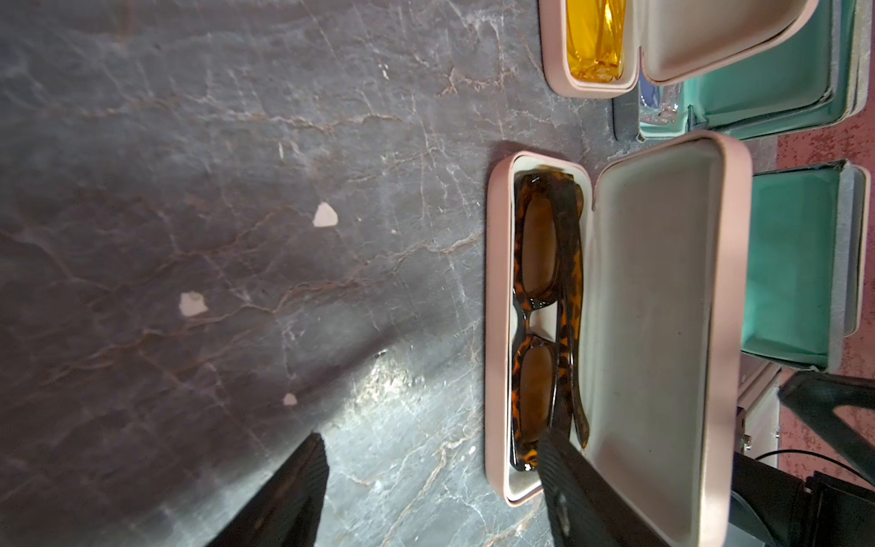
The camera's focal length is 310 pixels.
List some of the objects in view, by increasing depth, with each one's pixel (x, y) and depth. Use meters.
- tortoiseshell sunglasses: [548, 260], 0.160 m
- yellow glasses: [595, 28], 0.170 m
- clear glasses: [661, 105], 0.207 m

